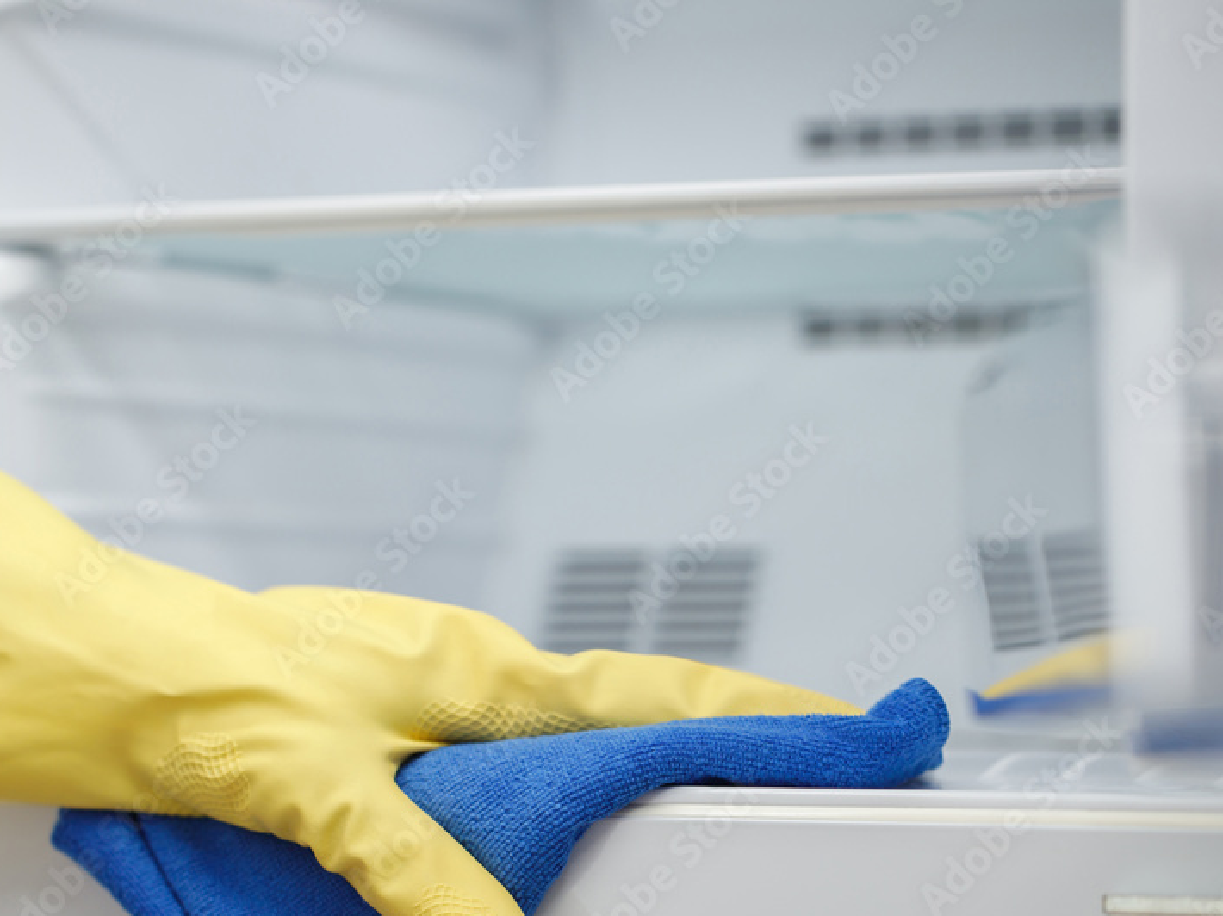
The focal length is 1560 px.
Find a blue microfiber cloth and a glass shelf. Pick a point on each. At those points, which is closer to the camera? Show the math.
Blue microfiber cloth: at (495, 810), depth ≈ 42.9 cm
Glass shelf: at (641, 245), depth ≈ 66.5 cm
Compare the depths: 42.9 < 66.5
Closer to the camera: blue microfiber cloth
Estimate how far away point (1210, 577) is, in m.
0.401
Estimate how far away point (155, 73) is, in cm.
64.0
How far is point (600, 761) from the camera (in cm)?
42.9
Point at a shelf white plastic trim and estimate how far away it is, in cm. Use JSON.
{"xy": [579, 202], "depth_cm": 56.6}
